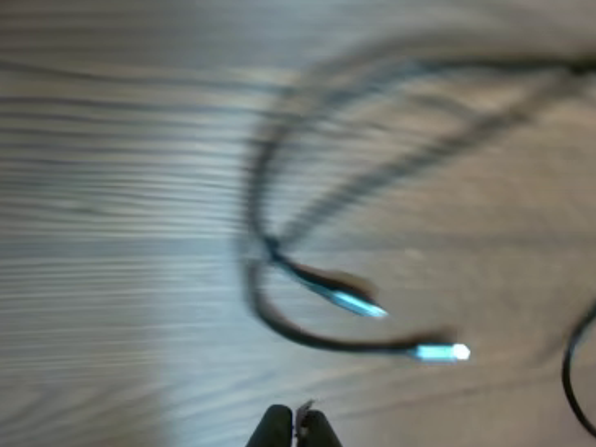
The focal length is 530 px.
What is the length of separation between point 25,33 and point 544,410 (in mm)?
384

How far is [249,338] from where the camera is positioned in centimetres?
26.5

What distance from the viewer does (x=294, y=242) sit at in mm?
236

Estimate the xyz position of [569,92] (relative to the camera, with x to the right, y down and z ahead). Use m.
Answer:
(0.112, -0.054, 0.220)

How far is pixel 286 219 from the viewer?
228 millimetres

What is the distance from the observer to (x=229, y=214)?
8.68 inches

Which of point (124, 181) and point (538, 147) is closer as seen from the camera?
point (124, 181)

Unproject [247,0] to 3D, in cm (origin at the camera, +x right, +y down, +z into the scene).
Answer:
(-1.6, -7.2, 17.4)

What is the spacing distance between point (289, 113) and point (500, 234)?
0.128 meters

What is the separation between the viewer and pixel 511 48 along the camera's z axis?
0.667 feet

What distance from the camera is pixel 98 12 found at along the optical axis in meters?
0.167

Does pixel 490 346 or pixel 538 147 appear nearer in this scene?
pixel 538 147

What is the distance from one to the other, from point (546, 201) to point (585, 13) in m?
0.087

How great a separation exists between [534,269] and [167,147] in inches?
7.90

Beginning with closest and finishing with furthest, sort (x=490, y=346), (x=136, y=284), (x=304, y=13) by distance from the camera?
1. (x=304, y=13)
2. (x=136, y=284)
3. (x=490, y=346)

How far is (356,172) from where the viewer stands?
22.1 centimetres

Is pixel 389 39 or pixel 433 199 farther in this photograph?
pixel 433 199

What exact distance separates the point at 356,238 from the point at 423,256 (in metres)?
0.039

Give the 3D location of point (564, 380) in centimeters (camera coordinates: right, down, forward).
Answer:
(18.2, 10.8, 35.4)

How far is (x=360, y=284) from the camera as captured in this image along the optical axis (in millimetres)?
260

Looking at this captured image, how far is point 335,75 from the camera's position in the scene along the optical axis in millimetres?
195

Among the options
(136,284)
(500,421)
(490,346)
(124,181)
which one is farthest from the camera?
(500,421)

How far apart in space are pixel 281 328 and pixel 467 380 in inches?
5.51
